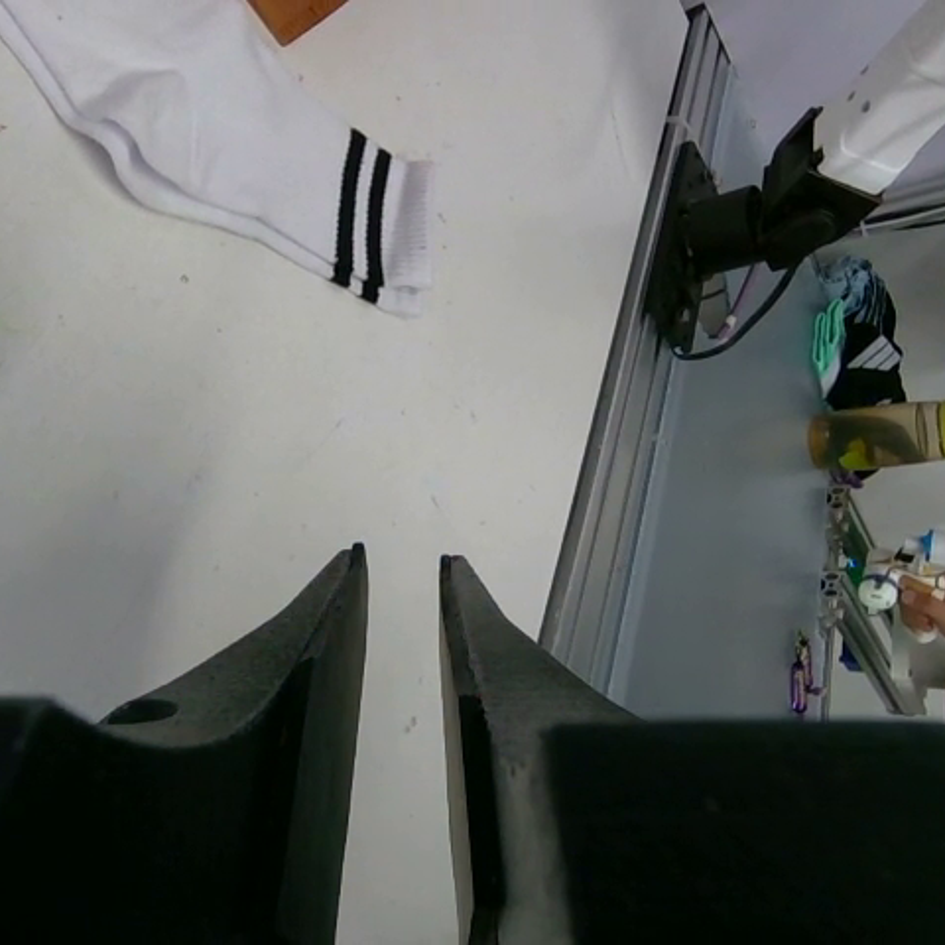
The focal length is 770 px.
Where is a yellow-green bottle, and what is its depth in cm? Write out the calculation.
Pixel: (896, 434)
Edges: (897, 405), (904, 464)
Span in pixels = sqrt((904 - 897)^2 + (464 - 405)^2) = 59 px
Actual span: about 6.7 cm
Depth = focal length * actual span / span in pixels = 770 * 6.7 / 59 = 87.4 cm
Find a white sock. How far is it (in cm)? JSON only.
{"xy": [213, 136], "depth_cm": 29.8}
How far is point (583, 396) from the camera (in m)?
0.520
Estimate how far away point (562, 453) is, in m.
0.491
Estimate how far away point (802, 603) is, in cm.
83.9
